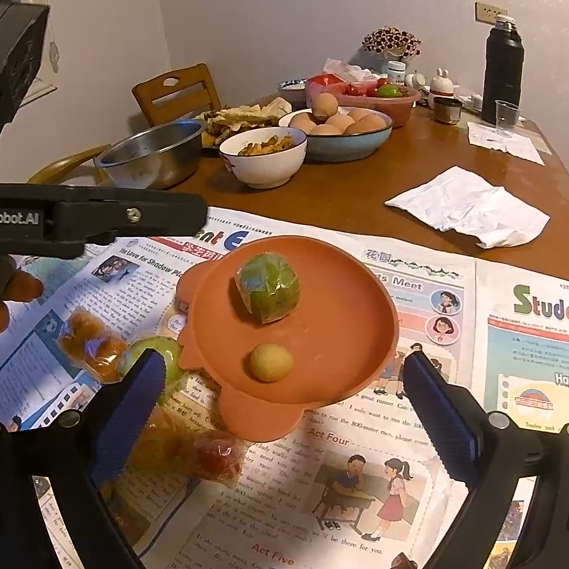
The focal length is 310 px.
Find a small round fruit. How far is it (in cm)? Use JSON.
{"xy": [271, 362], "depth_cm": 18.1}
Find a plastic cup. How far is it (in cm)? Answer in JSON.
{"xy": [506, 111], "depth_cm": 49.3}
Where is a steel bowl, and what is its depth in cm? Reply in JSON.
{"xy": [158, 157], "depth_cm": 37.8}
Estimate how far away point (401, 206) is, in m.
0.33
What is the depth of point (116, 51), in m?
0.91
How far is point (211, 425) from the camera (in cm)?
17.6
